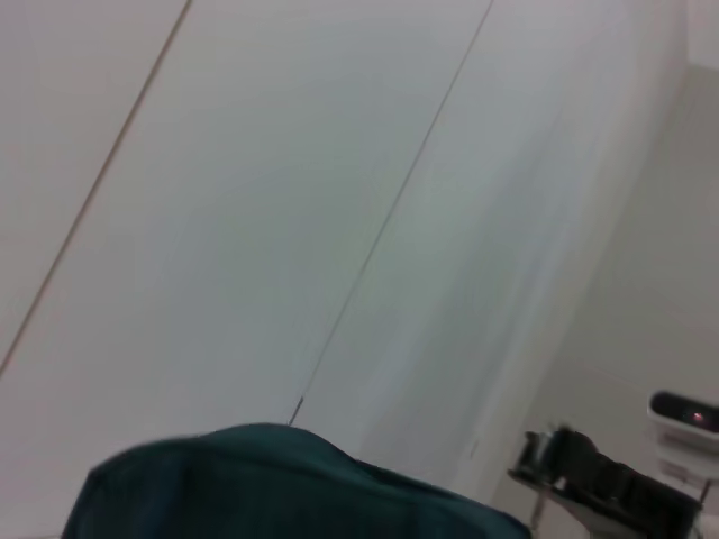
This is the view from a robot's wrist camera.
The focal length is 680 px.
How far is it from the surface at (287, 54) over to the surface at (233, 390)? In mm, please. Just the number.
310
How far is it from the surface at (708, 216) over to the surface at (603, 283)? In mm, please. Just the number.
242
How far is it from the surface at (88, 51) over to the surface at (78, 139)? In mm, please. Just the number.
53
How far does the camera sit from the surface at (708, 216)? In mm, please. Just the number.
1410
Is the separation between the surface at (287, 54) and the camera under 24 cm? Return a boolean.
False
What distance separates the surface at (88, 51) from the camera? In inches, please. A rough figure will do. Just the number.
16
